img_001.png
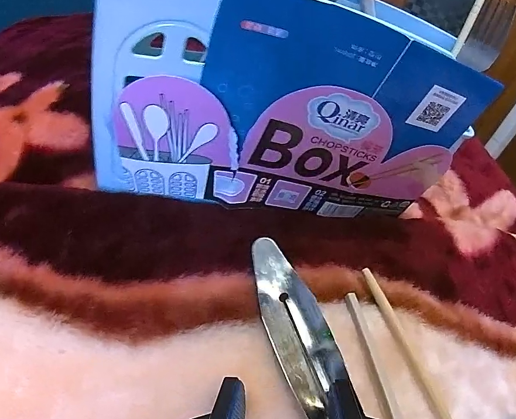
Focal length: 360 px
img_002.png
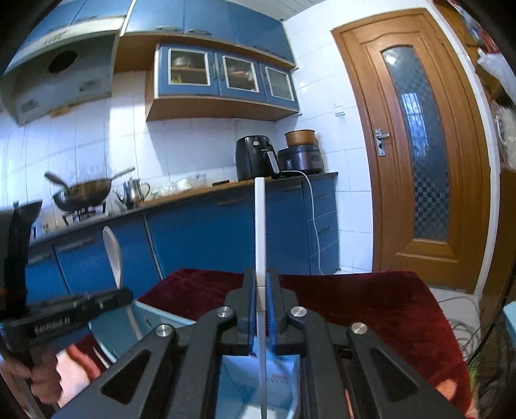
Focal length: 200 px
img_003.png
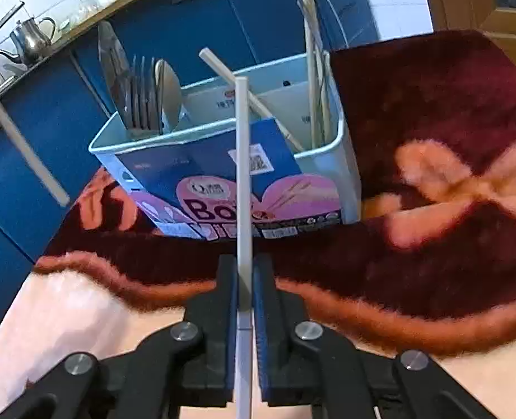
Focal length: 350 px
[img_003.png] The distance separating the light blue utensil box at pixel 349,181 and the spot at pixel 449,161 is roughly 9.7 cm.
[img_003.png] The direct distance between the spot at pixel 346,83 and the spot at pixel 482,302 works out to 30.4 cm.
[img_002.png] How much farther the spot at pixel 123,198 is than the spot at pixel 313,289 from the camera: 56.4 cm.
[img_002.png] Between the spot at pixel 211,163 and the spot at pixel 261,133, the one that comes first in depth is the spot at pixel 211,163.
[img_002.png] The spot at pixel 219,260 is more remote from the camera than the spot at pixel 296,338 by 74.4 cm.
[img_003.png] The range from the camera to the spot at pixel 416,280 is 19.0 cm.
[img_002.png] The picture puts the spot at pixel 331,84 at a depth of 111.4 cm.
